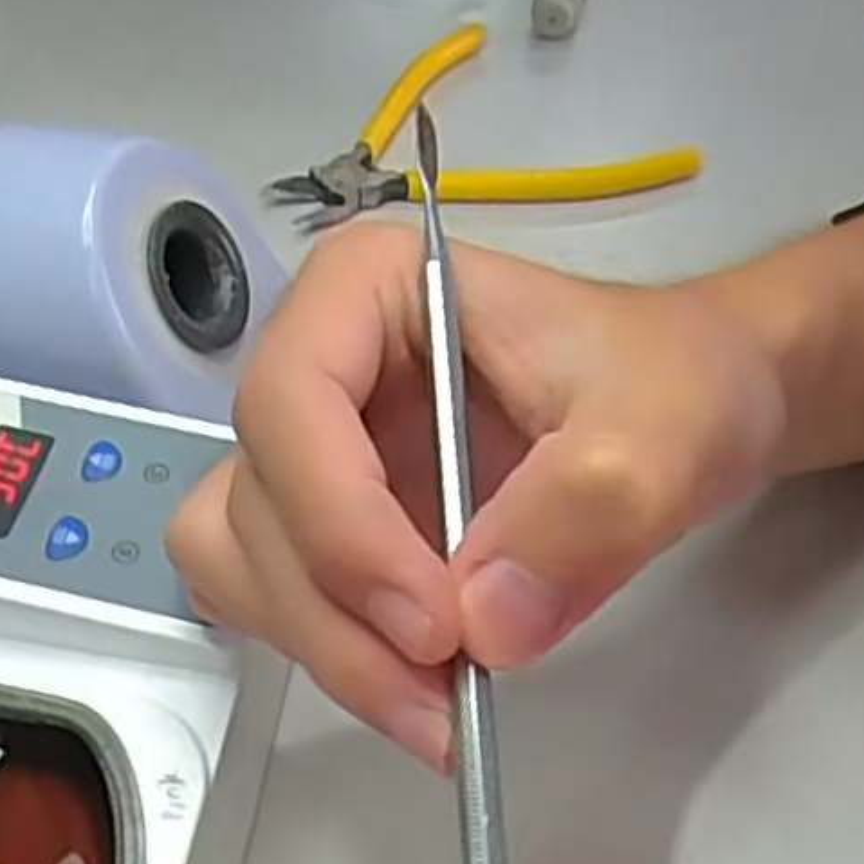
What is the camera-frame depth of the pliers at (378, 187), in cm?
48.1
